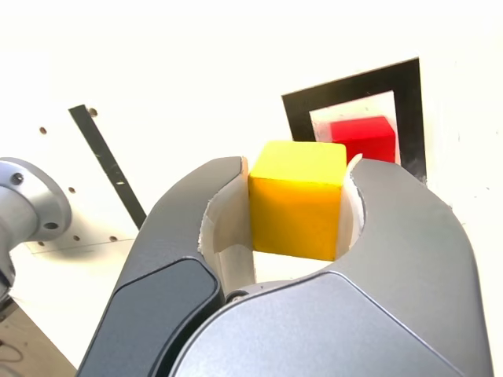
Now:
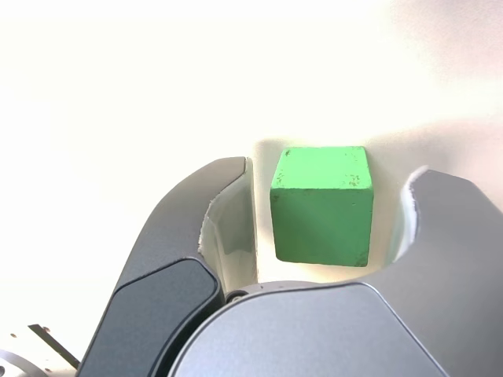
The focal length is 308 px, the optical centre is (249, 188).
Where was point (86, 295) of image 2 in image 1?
[168, 43]
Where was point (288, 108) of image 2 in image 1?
out of view
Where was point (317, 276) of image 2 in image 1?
out of view
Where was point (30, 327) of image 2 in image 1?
[71, 111]
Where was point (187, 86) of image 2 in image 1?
out of view
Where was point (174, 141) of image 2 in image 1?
out of view
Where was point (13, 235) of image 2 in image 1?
out of view
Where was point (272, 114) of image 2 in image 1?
out of view
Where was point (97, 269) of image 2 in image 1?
out of view
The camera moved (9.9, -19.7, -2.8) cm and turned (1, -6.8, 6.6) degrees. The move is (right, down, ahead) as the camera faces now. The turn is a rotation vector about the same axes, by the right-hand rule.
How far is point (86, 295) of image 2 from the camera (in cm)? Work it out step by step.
Same point in image 1: (168, 43)
Lens distortion: small
With the camera's turn undone = (168, 43) rotated by (-1, 6.8, -6.6) degrees = (191, 61)
Disparity in y = 61 - 295 = -234 px
Pixels from centre = 61 - 188 = -127 px
Depth = (focal length * move down - pixels from centre * move ahead) / disparity = (308 * (-19.7) - (-127) * (-2.8)) / (-234) = (-6067.6 - 355.6) / (-234) = -6423.2 / (-234) = 27.4 cm
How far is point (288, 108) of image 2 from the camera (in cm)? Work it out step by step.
Same point in image 1: out of view, so can't triangulate
Estimated depth ≈ 14.6 cm
